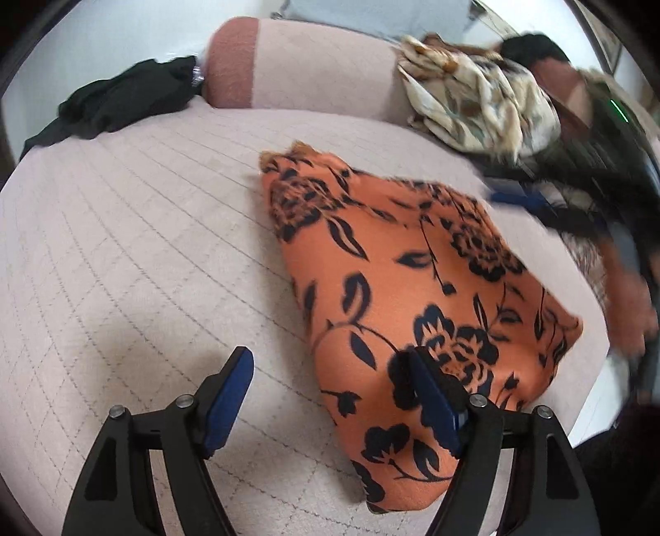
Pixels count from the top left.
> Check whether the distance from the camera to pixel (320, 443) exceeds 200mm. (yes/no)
no
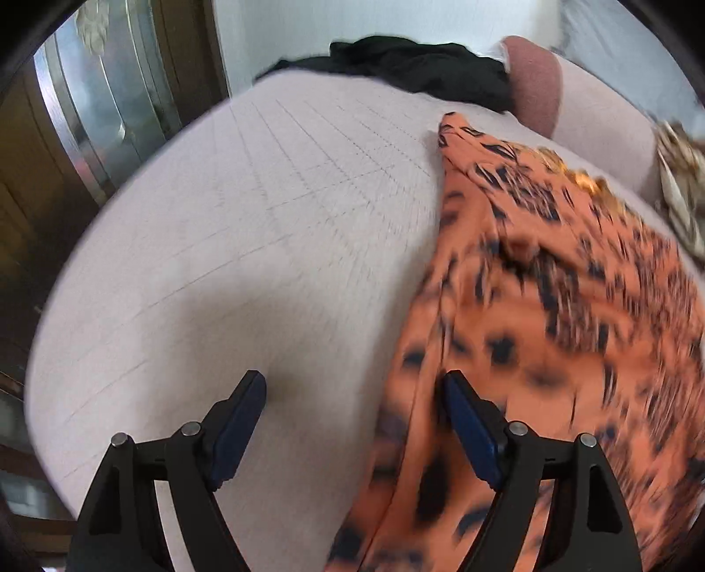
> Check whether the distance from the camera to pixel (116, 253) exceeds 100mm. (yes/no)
yes
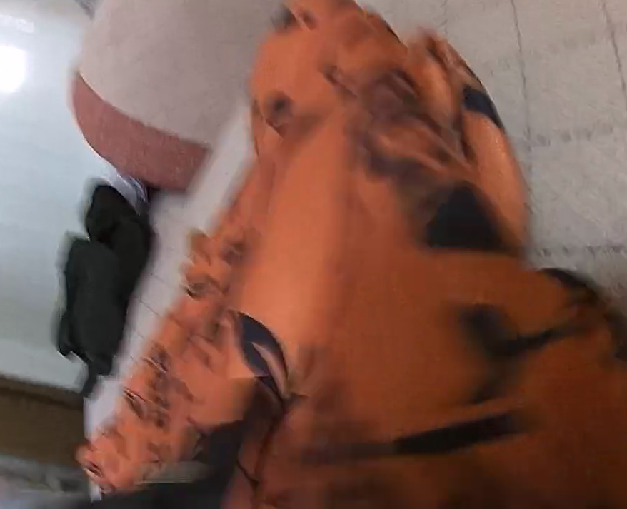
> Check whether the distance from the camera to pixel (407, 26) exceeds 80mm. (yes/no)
yes
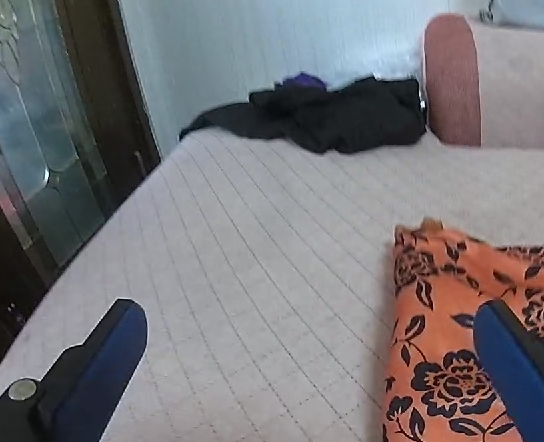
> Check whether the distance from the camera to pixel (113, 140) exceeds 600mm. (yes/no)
yes
